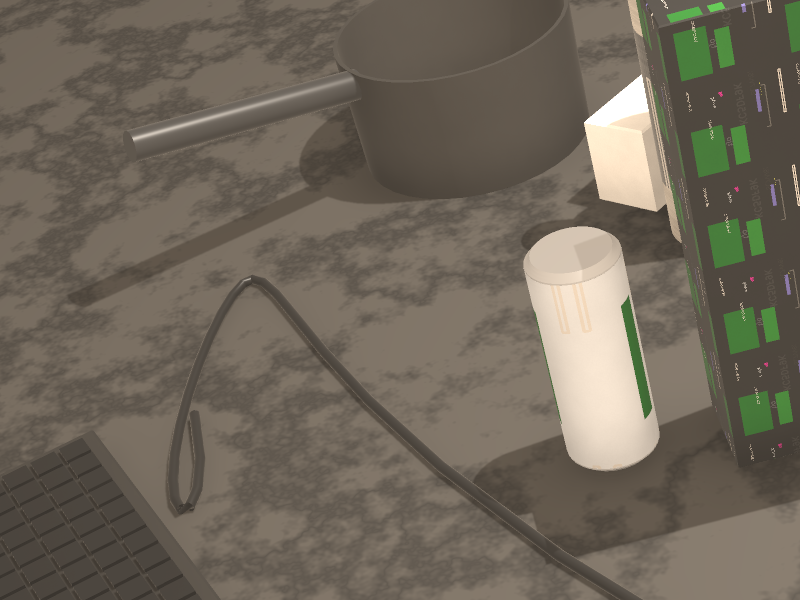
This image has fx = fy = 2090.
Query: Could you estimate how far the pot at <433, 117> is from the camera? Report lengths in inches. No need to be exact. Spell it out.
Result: Fifty-six inches.
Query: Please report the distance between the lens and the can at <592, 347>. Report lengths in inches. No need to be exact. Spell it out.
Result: Forty-four inches.
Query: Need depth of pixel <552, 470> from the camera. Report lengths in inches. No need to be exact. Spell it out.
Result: Forty-six inches.
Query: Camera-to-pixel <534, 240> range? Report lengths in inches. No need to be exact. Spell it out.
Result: Fifty-five inches.
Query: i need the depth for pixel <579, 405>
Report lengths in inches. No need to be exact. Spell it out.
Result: Forty-five inches.
